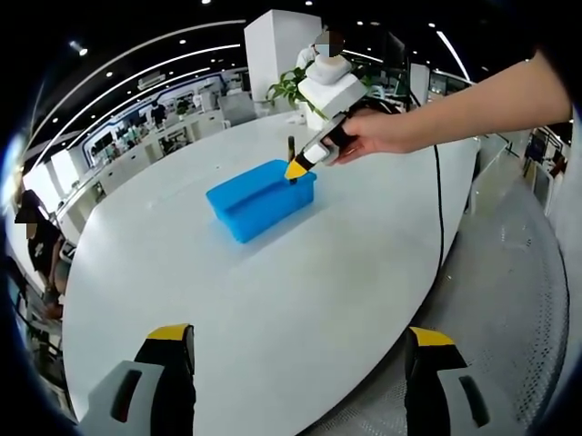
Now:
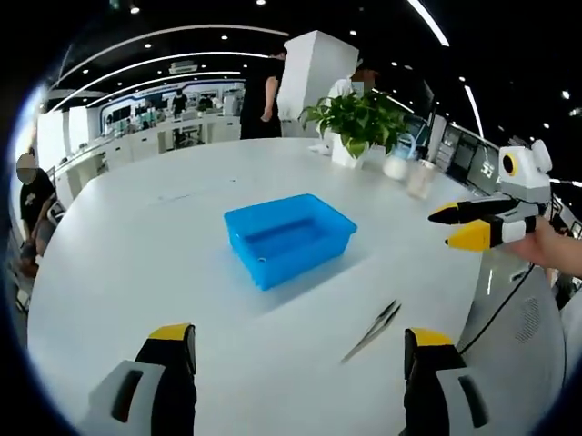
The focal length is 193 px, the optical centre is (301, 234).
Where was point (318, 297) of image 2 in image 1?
[290, 239]
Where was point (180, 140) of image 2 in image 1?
[168, 147]
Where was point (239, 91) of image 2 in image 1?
[214, 85]
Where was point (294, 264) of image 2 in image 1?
[264, 216]
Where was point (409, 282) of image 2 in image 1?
[381, 216]
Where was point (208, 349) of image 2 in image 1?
[205, 297]
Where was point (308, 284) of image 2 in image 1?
[282, 231]
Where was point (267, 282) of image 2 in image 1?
[246, 237]
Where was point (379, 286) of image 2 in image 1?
[349, 222]
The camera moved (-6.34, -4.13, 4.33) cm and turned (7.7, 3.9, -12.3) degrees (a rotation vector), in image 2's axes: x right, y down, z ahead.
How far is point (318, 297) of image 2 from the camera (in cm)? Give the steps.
Same point in image 1: (290, 239)
Lens distortion: small
With the camera's turn undone = (290, 239) rotated by (-7.7, -3.9, 12.3) degrees = (273, 261)
Shift in x = 273 − 318 = -45 px
Pixels from centre = 273 − 301 = -28 px
Depth = (focal length × move right − pixels from centre × move ahead) / shift = (193 × (-6.34) − (-28) × 4.33) / (-45) = (-1223.62 − (-121.24)) / (-45) = -1102.38 / (-45) = 24.5 cm
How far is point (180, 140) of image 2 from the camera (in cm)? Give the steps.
Same point in image 1: (168, 147)
Lens distortion: too large to triangulate
Depth ≈ 329.0 cm
